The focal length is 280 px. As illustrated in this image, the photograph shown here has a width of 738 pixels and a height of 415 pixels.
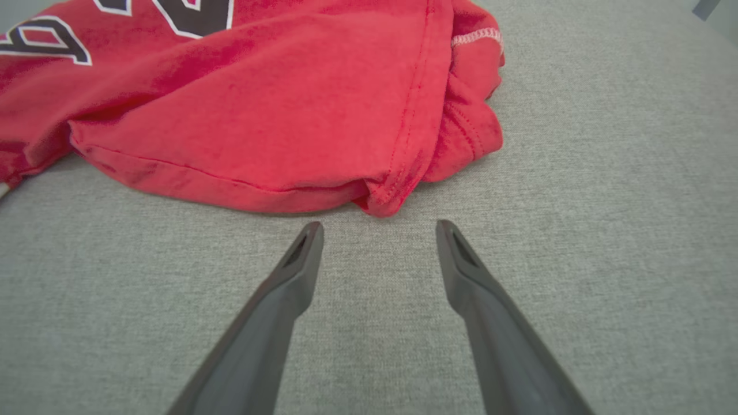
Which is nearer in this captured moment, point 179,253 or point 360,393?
point 360,393

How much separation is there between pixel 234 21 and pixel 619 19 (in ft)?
0.99

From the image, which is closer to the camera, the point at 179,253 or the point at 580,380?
the point at 580,380

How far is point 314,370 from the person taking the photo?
0.11 m

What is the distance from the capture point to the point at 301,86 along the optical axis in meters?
0.15

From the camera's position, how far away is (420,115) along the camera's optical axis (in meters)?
0.13

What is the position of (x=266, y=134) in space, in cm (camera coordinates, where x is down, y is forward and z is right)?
(-3.6, 14.0, -5.0)

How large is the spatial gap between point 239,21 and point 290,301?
0.18 metres

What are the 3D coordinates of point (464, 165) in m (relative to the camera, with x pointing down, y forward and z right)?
(-0.020, 0.139, 0.047)

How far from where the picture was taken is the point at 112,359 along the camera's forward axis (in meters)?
0.12

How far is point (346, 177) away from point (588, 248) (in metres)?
0.12

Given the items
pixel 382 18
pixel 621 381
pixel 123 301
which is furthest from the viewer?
pixel 382 18

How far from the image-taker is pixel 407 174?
0.406 ft

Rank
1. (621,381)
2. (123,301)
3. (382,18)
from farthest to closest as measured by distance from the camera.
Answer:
1. (382,18)
2. (123,301)
3. (621,381)

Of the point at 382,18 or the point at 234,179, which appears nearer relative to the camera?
the point at 234,179

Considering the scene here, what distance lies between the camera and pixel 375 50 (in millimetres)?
152

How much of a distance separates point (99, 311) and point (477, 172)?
195 millimetres

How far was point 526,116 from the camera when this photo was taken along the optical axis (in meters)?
0.17

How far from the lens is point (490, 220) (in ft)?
0.45

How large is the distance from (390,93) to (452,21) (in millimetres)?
63

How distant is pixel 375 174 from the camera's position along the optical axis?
12.3cm

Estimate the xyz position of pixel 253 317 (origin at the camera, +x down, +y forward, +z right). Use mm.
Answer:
(26, 66, -27)

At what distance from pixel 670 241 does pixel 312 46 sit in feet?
0.66
